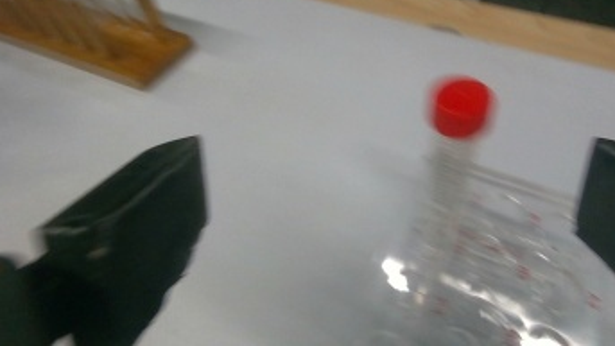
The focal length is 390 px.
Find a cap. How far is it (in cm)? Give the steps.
Position in the image: (463, 95)
Endpoints: (462, 77), (462, 137)
Size in pixels = 137 - 77 = 60 px
Actual size ~ 2.1 cm
Depth = focal length * actual size / size in pixels = 390 * 2.1 / 60 = 13.7 cm
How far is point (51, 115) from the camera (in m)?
0.319
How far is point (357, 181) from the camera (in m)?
0.261
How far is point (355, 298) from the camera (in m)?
0.210
